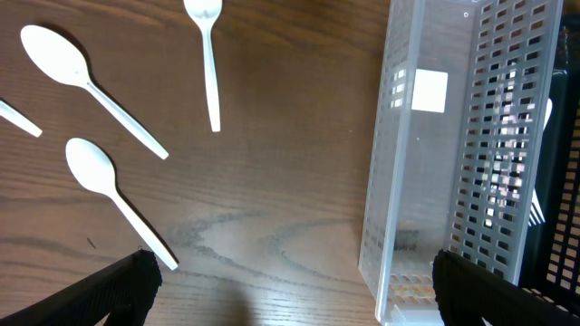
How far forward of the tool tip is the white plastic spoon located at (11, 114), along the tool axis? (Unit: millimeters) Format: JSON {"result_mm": 205}
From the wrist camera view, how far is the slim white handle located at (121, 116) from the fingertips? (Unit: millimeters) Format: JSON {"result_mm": 277}
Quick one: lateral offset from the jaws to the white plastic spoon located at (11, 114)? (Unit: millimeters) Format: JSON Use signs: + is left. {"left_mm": 274}
